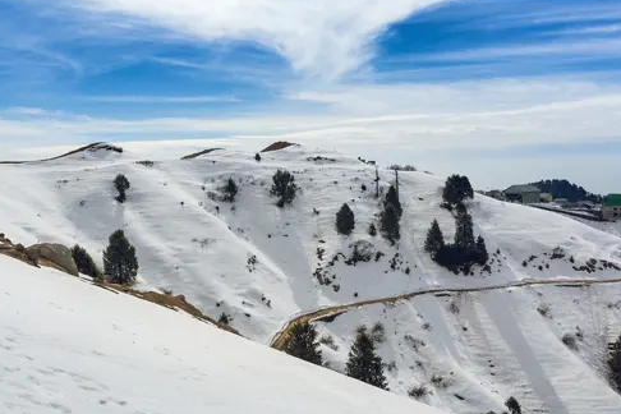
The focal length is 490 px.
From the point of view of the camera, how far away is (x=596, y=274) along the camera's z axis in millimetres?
50964

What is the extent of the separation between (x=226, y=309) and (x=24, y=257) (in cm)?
2068

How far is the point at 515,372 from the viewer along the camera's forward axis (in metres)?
35.7

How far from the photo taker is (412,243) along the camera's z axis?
5436 centimetres

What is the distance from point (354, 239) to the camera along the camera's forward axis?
5268cm

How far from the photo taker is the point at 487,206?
216 feet

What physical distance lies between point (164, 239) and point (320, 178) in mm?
27321

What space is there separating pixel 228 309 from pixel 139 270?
1021 cm

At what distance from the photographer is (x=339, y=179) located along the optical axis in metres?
69.5

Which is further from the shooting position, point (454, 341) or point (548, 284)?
point (548, 284)

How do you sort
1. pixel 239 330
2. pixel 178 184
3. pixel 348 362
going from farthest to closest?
pixel 178 184 > pixel 239 330 > pixel 348 362

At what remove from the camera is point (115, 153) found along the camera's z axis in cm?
7919

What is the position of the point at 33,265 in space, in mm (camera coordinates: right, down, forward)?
(-9843, 2067, 17425)

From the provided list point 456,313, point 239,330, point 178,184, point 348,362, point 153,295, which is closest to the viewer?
point 153,295

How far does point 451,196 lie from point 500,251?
36.3 ft

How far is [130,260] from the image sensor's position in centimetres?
3699

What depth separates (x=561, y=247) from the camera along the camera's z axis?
55348 mm

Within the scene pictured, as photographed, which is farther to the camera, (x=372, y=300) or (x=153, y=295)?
(x=372, y=300)

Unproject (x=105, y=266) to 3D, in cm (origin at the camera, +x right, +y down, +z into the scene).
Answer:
(-1550, 449, 3700)

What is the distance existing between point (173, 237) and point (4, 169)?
99.9ft

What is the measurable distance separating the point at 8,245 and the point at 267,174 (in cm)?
4851

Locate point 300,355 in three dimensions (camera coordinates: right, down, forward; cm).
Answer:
(-51, 790, 2601)

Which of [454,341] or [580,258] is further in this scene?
[580,258]
